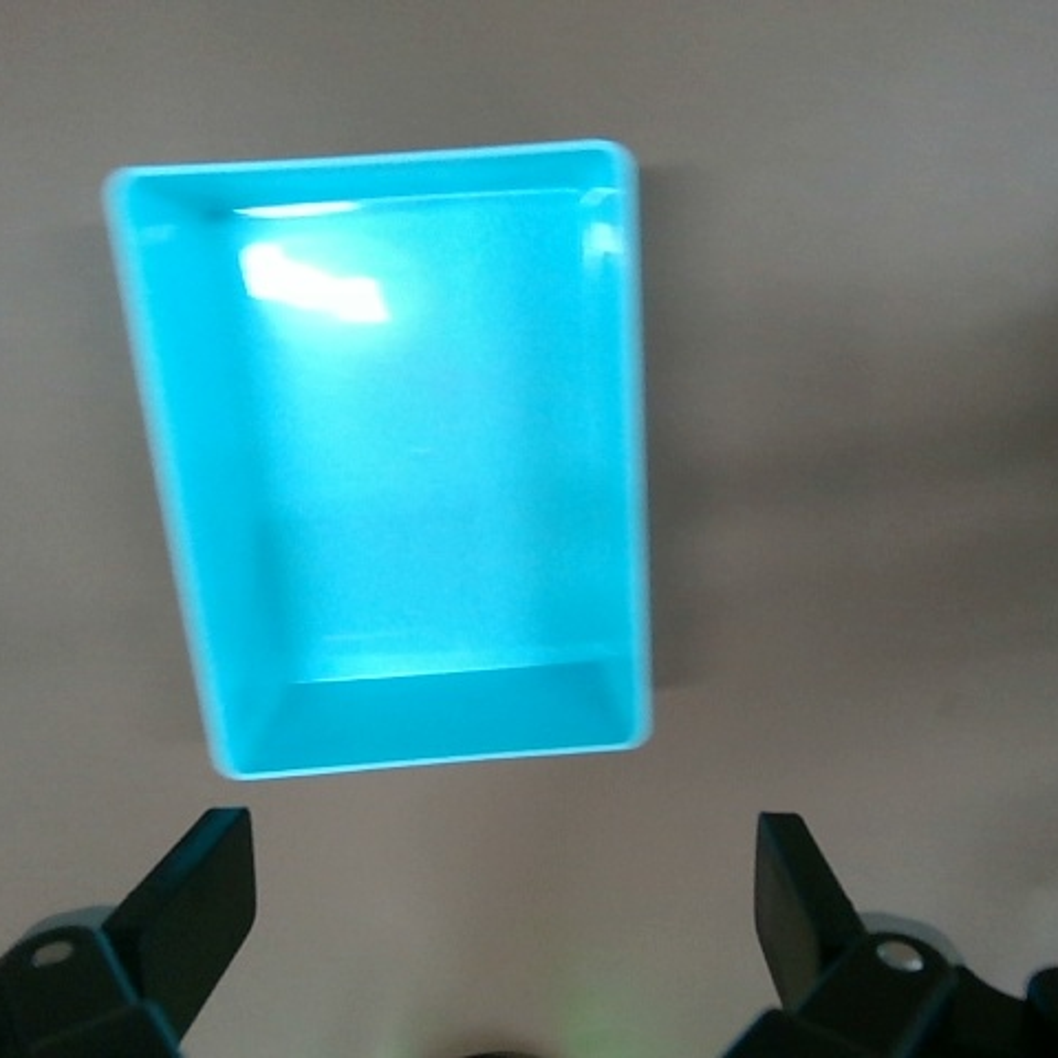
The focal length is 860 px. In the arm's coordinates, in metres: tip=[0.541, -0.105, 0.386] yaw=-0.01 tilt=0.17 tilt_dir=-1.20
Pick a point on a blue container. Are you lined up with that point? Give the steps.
Blue container: at (386, 347)
Spot straight below the gripper: (501, 485)
Error right in the picture: about -0.067 m
Error up in the picture: about 0.088 m
Picture right, in the arm's axes = (cos(yaw), sin(yaw)) = (cos(-0.01), sin(-0.01)) = (1.000, -0.010)
Picture up, in the arm's axes = (-sin(yaw), cos(yaw)) = (0.010, 1.000)
Move = error right * picture right + error up * picture up = -0.067 * (1.000, -0.010) + 0.088 * (0.010, 1.000) = (-0.066, 0.089) m
Goal = tip + move = (0.541, -0.105) + (-0.066, 0.089) = (0.475, -0.016) m
Length of the move = sqrt((-0.066)^2 + 0.089^2) = 0.111 m
Lined up (within 0.02 m)? 0.111 >= 0.02, so no
